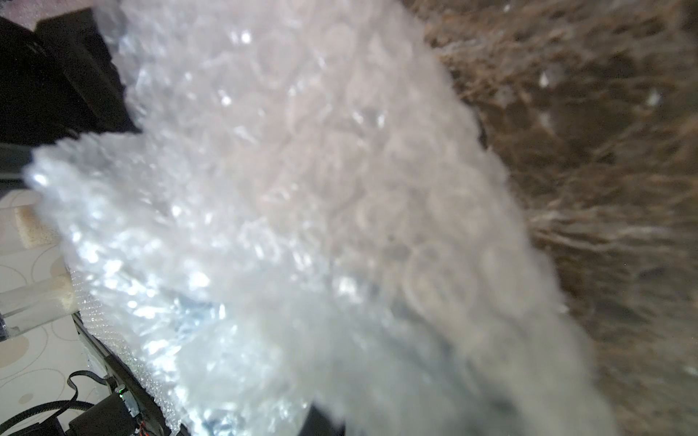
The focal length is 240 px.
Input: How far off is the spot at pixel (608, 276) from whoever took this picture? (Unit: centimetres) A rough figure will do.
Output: 7 centimetres from the camera.
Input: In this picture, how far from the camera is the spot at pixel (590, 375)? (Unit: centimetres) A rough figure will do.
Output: 7 centimetres or so.
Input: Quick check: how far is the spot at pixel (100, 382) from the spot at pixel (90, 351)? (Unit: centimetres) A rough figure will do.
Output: Best guess: 11 centimetres.
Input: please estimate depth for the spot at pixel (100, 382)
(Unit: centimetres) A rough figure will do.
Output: Somewhere near 40 centimetres.
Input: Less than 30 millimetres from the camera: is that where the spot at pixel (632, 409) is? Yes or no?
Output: no
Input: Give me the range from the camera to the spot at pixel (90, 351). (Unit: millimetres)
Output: I'd say 465 millimetres.
